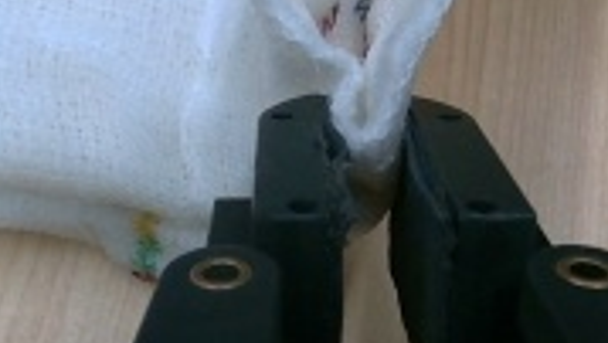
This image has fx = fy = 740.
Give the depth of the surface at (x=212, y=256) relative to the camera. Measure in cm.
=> 7.7 centimeters.
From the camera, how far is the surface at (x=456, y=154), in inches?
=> 3.5 inches.
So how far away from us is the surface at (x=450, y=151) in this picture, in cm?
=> 8.9 centimeters.
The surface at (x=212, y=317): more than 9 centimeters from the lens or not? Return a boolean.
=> False
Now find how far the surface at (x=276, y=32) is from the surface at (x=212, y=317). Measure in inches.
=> 1.8 inches.
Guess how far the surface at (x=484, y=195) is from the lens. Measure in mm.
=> 80 millimeters.
